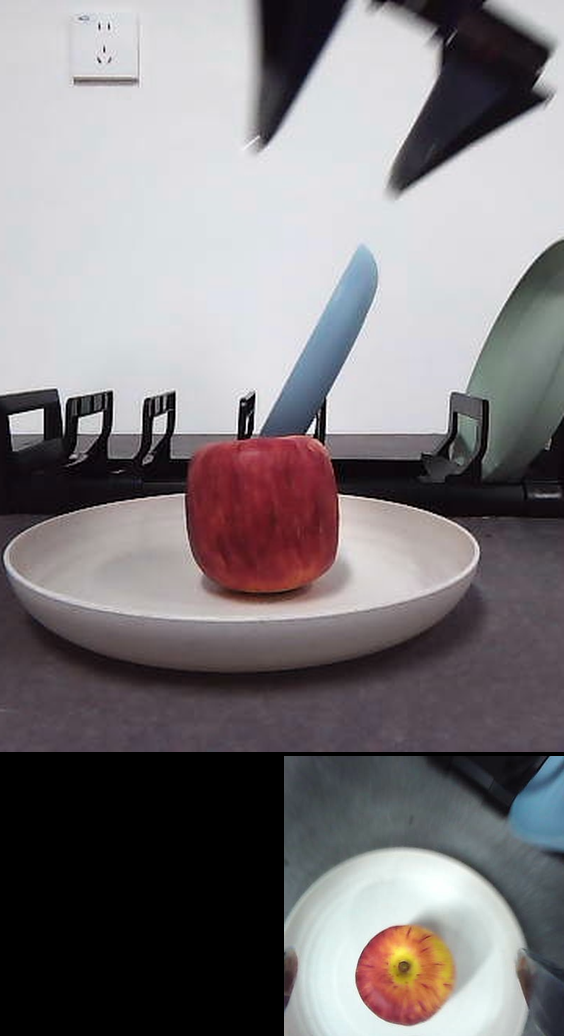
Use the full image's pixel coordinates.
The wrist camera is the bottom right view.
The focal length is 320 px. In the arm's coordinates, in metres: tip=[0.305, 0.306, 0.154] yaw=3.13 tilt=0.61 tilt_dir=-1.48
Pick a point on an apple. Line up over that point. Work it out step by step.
Apple: pixel (403, 972)
Spot straight below the gripper: (415, 963)
Gap right in the image: about -0.008 m
Gap up in the image: about -0.005 m
Image right, in the arm's axes = (cos(yaw), sin(yaw)) = (cos(3.13), sin(3.13)) = (-1.000, 0.012)
Image up, in the arm's axes = (-sin(yaw), cos(yaw)) = (-0.012, -1.000)
Move = gap right * image right + gap up * image up = -0.008 * (-1.000, 0.012) + (-0.005) * (-0.012, -1.000) = (0.008, 0.005) m
New position = tip + move = (0.305, 0.306) + (0.008, 0.005) = (0.313, 0.311) m
Distance to move = sqrt(0.008^2 + 0.005^2) = 0.009 m
Lined up already (within 0.02 m)? 0.009 < 0.02, so yes
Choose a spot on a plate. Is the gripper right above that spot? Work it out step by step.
Plate: pixel (390, 890)
Spot straight below the gripper: (415, 963)
Gap right in the image: about -0.025 m
Gap up in the image: about 0.065 m
Image right, in the arm's axes = (cos(yaw), sin(yaw)) = (cos(3.13), sin(3.13)) = (-1.000, 0.012)
Image up, in the arm's axes = (-sin(yaw), cos(yaw)) = (-0.012, -1.000)
Move = gap right * image right + gap up * image up = -0.025 * (-1.000, 0.012) + 0.065 * (-0.012, -1.000) = (0.024, -0.065) m
New position = tip + move = (0.305, 0.306) + (0.024, -0.065) = (0.329, 0.241) m
Distance to move = sqrt(0.024^2 + (-0.065)^2) = 0.069 m
Lined up (within 0.02 m)? 0.069 >= 0.02, so no
